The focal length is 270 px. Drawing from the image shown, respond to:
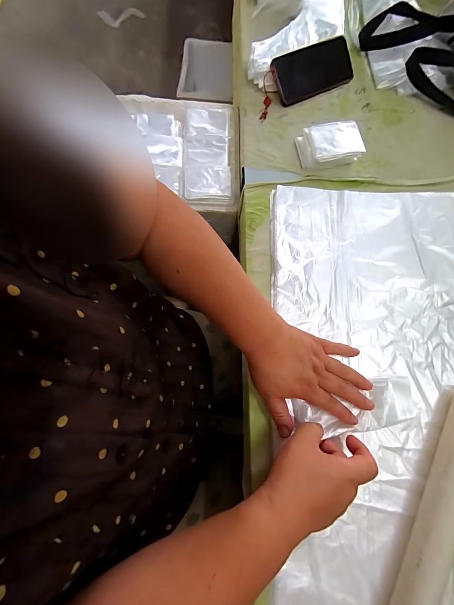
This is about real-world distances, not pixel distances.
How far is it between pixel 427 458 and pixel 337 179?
0.44 meters

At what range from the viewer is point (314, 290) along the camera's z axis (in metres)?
0.41

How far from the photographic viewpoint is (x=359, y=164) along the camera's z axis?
486 mm

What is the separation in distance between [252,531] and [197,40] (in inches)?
63.89

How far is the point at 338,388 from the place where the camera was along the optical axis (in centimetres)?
35.9

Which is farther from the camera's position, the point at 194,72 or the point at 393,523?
the point at 194,72

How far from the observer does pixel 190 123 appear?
548 millimetres

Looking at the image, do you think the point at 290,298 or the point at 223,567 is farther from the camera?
the point at 290,298

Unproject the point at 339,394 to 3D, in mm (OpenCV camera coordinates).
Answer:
(148, 121, 360)

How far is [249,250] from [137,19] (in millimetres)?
1840

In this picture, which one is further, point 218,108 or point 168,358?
point 218,108

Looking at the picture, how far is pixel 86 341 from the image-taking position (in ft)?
0.72

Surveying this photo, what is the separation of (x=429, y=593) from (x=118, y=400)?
37.5cm

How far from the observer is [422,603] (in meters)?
0.28

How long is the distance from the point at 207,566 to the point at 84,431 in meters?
0.16

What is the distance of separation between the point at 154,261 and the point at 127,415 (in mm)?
163

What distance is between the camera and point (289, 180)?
47.2 centimetres

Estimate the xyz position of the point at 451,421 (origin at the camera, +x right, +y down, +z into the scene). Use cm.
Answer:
(28.8, 15.2, 35.1)

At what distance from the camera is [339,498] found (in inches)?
10.70

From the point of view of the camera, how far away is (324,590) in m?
0.31

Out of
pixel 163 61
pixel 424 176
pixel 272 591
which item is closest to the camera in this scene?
pixel 272 591

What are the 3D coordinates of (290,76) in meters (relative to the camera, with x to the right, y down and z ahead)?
(0.120, -0.428, 0.520)

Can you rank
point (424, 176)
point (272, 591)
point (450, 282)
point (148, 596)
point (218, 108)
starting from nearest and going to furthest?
point (148, 596) < point (272, 591) < point (450, 282) < point (424, 176) < point (218, 108)
